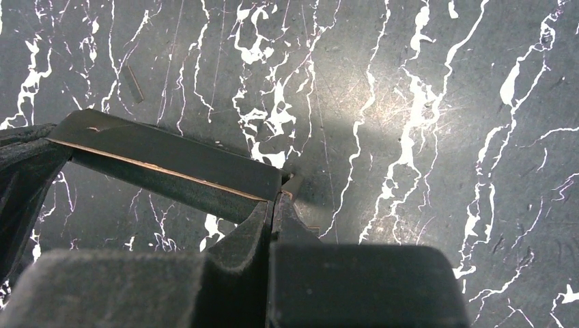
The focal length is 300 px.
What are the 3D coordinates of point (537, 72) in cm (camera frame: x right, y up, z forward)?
(16.5, 6.3, 19.5)

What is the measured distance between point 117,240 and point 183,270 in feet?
0.910

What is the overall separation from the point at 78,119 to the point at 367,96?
0.181m

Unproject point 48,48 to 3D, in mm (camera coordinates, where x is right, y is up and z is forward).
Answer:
(-204, 100, 247)

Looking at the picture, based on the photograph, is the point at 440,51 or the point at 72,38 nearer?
the point at 440,51

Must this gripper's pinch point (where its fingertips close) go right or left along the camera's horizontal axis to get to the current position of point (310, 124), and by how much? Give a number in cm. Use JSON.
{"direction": "right", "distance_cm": 2.3}

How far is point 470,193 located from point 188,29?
0.244 metres

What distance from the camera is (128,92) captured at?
242 mm

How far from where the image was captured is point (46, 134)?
0.154 meters

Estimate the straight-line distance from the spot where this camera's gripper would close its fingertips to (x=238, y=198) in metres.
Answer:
0.021

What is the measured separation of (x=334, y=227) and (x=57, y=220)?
0.252 m

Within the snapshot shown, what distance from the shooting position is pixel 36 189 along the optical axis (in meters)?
0.151

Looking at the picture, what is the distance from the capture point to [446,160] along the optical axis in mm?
212

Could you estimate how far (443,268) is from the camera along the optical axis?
0.033 meters

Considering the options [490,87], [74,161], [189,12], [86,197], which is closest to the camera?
[74,161]

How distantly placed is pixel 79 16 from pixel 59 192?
153 millimetres

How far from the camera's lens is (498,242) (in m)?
0.214

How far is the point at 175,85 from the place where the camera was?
0.235 m

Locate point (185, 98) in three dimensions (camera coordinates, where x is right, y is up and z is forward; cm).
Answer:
(-8.3, 5.4, 23.5)

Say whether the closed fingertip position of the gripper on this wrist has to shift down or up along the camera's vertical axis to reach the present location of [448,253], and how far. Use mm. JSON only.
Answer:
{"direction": "down", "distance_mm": 48}

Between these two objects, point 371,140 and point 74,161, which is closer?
point 74,161

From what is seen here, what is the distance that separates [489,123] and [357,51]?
0.345 feet

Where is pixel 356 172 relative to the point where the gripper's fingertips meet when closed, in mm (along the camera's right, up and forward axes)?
(58, 13, 74)

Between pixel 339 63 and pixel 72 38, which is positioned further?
pixel 72 38

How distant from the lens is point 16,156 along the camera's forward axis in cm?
13.3

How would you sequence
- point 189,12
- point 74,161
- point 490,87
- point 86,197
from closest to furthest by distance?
1. point 74,161
2. point 490,87
3. point 189,12
4. point 86,197

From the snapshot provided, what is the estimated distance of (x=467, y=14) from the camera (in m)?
0.197
